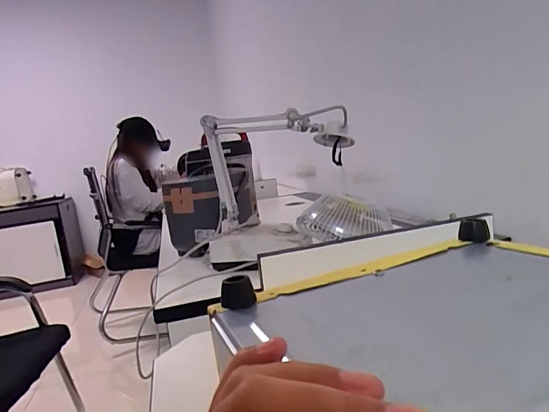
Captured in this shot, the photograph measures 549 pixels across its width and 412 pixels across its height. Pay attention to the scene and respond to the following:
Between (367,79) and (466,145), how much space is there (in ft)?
2.440

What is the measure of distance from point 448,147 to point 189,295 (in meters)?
1.018

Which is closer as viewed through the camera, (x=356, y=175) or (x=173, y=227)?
(x=173, y=227)

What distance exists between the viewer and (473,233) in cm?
28.4

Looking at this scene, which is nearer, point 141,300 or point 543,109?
point 543,109

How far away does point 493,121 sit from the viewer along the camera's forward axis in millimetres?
1221

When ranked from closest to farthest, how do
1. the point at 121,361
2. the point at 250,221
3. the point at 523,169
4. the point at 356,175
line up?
the point at 250,221 → the point at 523,169 → the point at 356,175 → the point at 121,361

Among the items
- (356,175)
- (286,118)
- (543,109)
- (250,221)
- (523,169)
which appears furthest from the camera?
(356,175)

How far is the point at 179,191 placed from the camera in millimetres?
974

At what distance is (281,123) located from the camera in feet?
2.745

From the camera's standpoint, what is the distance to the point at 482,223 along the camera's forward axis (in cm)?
27.9

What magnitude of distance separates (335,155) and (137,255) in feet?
6.492

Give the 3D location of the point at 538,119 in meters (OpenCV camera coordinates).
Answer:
(0.780, -0.255, 1.214)

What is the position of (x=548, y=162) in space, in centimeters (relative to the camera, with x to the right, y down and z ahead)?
(89.4, -14.2, 134.2)

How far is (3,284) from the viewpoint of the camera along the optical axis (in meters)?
1.480

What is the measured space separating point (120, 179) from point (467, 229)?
231.8cm

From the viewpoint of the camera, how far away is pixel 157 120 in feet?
8.203

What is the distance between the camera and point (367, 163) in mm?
1481

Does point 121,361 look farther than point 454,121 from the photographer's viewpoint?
Yes

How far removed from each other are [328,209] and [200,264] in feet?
1.186

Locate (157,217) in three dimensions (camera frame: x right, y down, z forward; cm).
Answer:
(-70.0, 7.0, 247.1)

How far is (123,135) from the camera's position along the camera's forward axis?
251.9cm

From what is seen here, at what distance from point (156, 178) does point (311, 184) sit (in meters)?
1.144
